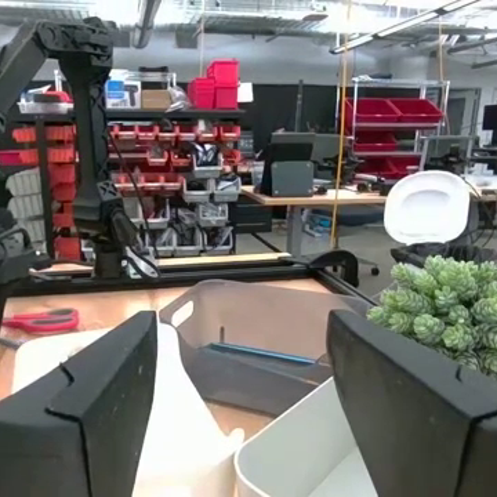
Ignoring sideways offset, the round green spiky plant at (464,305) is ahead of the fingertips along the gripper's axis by 23 cm.
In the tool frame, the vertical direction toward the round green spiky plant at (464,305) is down.
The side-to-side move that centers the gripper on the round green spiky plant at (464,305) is 21 cm right.
